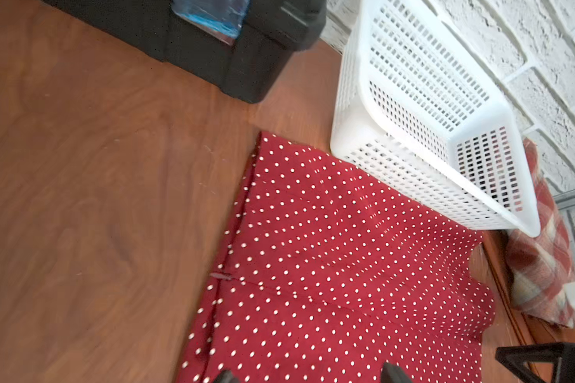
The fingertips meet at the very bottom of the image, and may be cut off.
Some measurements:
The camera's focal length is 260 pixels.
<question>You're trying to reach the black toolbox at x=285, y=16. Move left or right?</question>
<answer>Left.</answer>
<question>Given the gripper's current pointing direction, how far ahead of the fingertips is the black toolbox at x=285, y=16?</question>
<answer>17.6 centimeters.</answer>
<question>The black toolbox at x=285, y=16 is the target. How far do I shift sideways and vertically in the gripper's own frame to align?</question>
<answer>2.0 centimeters left, then 13.1 centimeters up.</answer>
